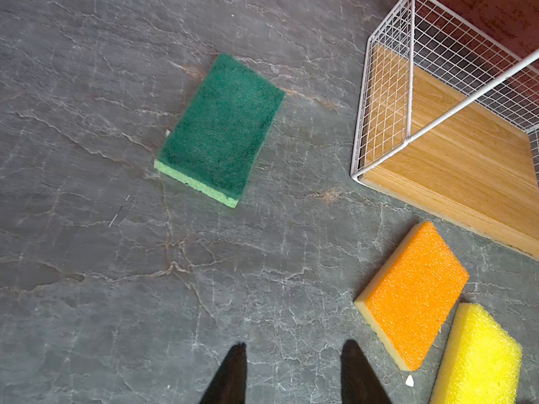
Suppose the picture is rotated 270 degrees counterclockwise. Is the orange sponge at (406, 301) then in the top or bottom half?
Answer: bottom
If a robot asked for the leftmost of the orange sponge at (406, 301) and the green sponge at (207, 156) picked the orange sponge at (406, 301), did it make a mistake?
Answer: yes
If the screen darkens row by row starting at the bottom, which of the orange sponge at (406, 301) or the green sponge at (207, 156) goes dark first?
Answer: the orange sponge
